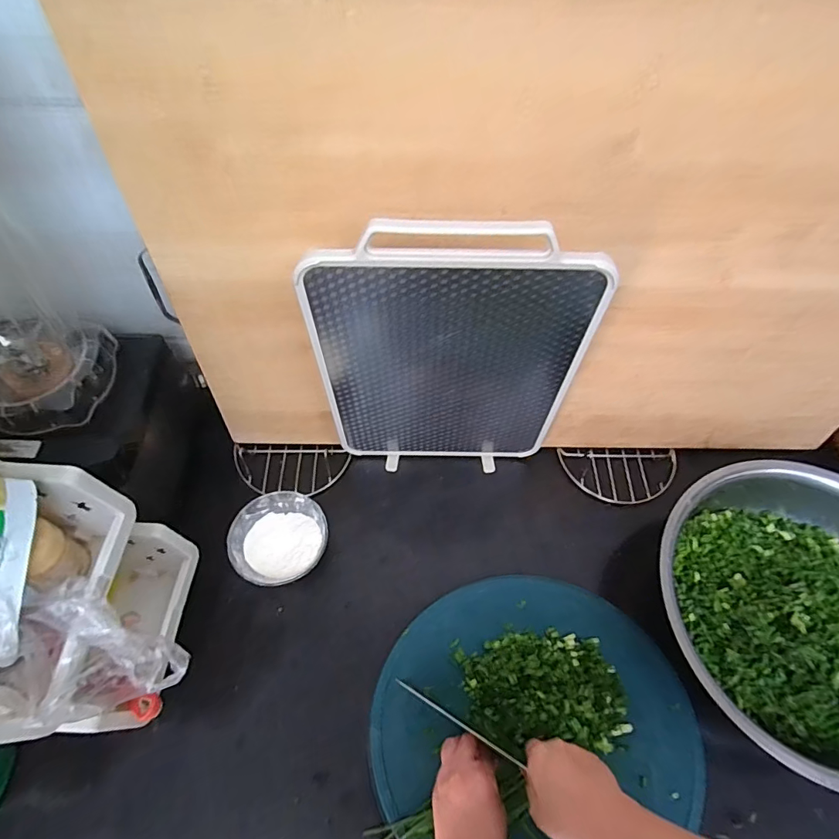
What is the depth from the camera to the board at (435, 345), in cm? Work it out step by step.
Edges: (293, 284), (617, 284)
True size across the view ≈ 37.4 cm
Apparent size = 617 − 293 = 324 px
Focal length ≈ 470 px
Distance = focal length × true size ÷ apparent size = 470 × 37.4 ÷ 324 = 54.3 cm
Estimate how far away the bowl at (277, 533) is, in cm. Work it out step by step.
Edges: (226, 539), (328, 539)
True size across the view ≈ 13.5 cm
Apparent size = 328 − 226 = 102 px
Distance = focal length × true size ÷ apparent size = 470 × 13.5 ÷ 102 = 62.2 cm
